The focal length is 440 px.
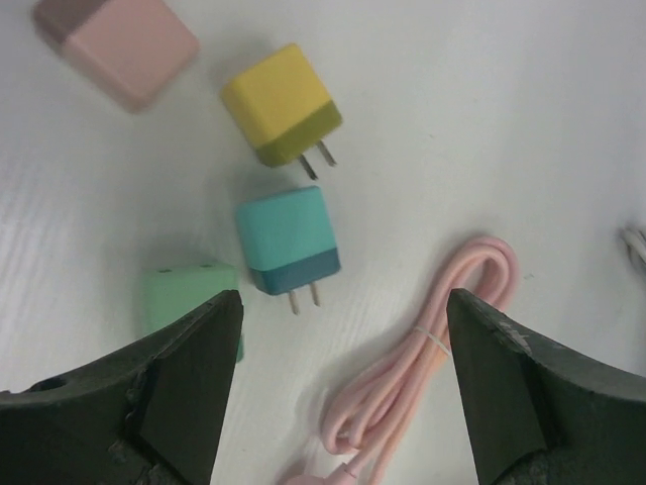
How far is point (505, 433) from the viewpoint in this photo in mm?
93

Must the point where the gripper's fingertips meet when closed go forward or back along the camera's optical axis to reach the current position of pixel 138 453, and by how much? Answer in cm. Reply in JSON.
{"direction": "back", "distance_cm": 7.1}

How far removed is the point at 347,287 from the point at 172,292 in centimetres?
10.2

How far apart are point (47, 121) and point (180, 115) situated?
0.052 meters

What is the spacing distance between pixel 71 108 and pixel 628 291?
17.97 inches

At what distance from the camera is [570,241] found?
0.347m

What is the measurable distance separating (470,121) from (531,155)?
0.218 ft

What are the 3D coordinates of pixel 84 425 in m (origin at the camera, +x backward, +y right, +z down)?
(-0.063, -0.033, 0.026)

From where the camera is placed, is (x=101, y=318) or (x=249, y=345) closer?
(x=101, y=318)

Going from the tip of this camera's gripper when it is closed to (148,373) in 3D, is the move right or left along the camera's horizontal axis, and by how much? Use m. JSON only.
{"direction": "left", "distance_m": 0.040}

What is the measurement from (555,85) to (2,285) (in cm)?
36.7

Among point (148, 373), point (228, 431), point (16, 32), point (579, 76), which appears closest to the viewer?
point (148, 373)

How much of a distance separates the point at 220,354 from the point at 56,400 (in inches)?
2.44

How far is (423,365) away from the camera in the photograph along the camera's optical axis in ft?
0.853

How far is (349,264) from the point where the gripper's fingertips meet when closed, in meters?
0.105

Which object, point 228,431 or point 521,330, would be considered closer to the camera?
point 521,330

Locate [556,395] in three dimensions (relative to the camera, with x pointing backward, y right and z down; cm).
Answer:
(-6.9, 3.9, 2.5)

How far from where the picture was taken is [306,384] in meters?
0.246

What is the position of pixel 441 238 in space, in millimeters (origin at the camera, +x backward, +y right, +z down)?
(-283, 78, -2)

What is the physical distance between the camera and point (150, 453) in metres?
0.083

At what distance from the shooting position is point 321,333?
0.248 m

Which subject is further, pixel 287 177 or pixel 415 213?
pixel 415 213

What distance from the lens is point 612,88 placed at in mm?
358

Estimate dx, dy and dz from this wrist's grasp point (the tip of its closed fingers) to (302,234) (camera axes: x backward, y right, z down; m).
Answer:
(-0.061, -0.017, -0.023)

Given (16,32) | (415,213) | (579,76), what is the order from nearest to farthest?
(16,32)
(415,213)
(579,76)

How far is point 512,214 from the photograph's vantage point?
0.312 metres

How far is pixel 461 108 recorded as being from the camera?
0.930 ft
